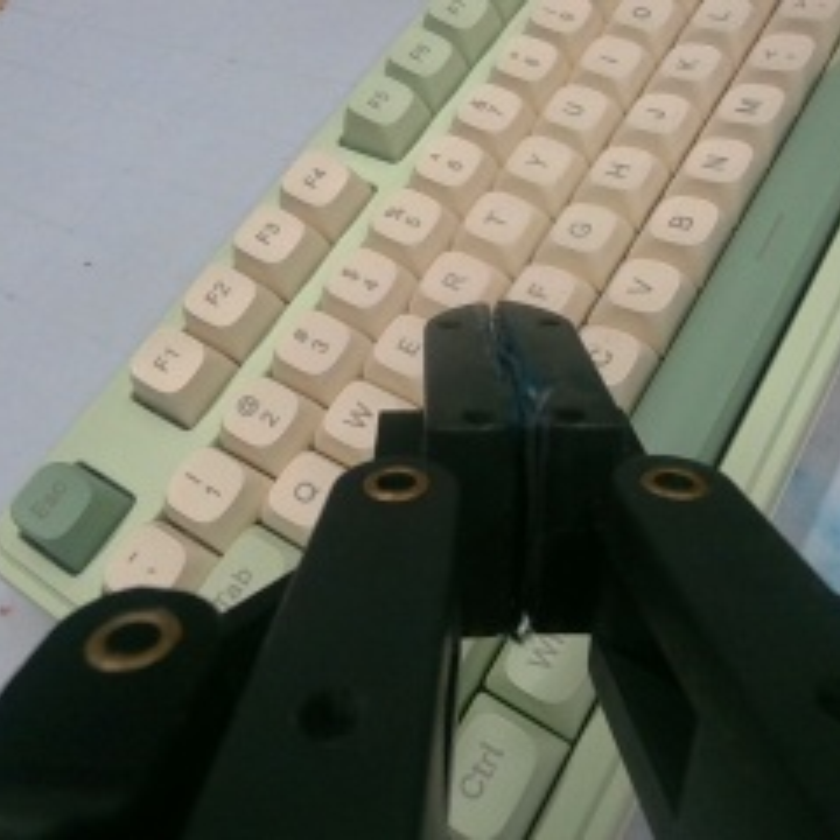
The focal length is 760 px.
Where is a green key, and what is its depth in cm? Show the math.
Position in the image: (68, 509)
Edges: (28, 481), (104, 538)
Span in pixels = √((104 − 28)² + (538 − 481)²) = 95 px
Real span ≈ 2.0 cm
Depth = focal length × real span ÷ span in pixels = 760 × 2.0 ÷ 95 = 16.0 cm
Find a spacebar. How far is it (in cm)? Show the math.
Position in the image: (694, 397)
Edges: (731, 240), (806, 278)
Span in pixels = √((806 − 731)² + (278 − 240)²) = 84 px
Real span ≈ 1.7 cm
Depth = focal length × real span ÷ span in pixels = 760 × 1.7 ÷ 84 = 15.4 cm
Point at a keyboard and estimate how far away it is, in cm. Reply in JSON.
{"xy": [638, 166], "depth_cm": 17.3}
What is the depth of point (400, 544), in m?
0.070
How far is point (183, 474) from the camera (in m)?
0.155
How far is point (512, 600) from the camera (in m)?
0.090
